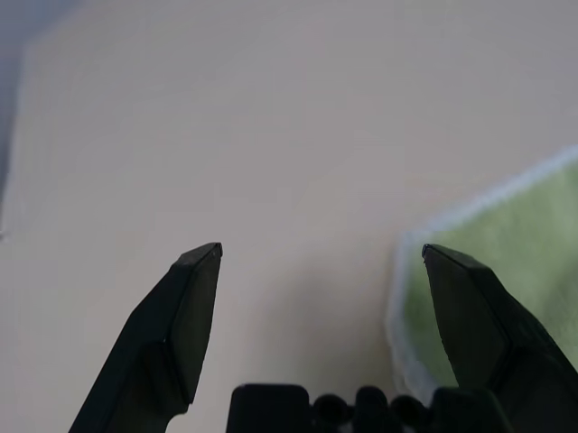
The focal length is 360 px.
pixel 226,162 depth (from camera): 0.316 meters
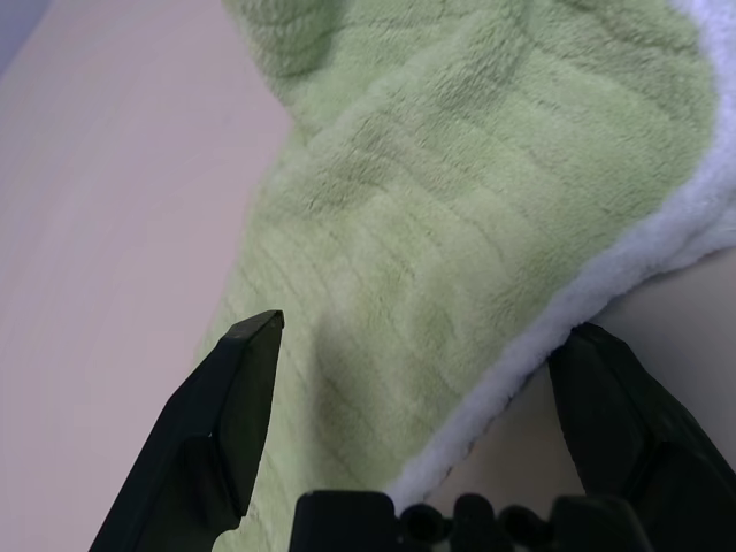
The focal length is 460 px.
pixel 416,158 depth (from camera): 0.143 meters
